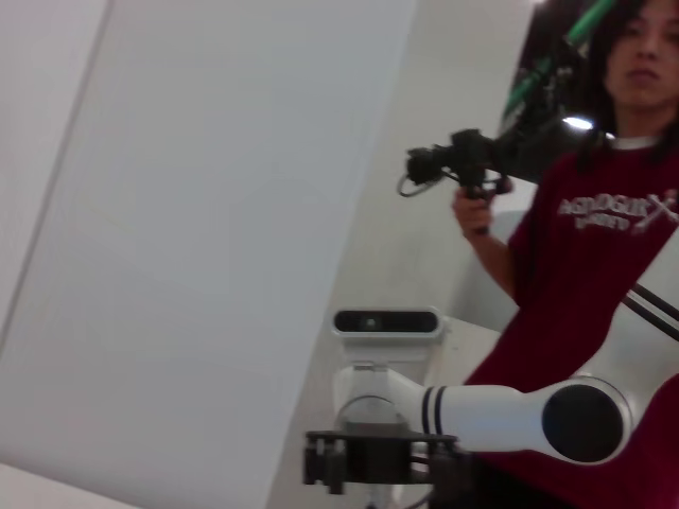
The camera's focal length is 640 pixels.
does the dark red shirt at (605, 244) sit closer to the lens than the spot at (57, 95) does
No.
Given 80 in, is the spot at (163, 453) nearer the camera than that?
Yes.
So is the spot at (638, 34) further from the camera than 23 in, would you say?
Yes.
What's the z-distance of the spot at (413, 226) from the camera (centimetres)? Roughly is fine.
~202 cm.
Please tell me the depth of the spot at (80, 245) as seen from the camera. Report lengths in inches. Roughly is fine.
~34 in.
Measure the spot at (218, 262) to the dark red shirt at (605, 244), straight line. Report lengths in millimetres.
~663 mm.
